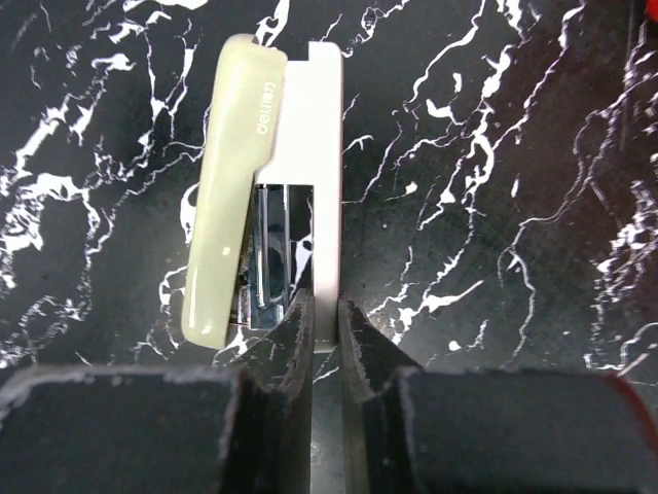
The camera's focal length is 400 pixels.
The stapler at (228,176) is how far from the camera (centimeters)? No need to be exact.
About 12 cm from the camera.

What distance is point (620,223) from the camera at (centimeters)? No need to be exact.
That's 23 cm.

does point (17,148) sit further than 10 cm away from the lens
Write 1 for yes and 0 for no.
1

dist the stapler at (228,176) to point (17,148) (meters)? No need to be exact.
The distance is about 0.18 m.

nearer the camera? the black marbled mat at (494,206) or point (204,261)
That's point (204,261).

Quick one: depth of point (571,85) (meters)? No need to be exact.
It's 0.23 m away.

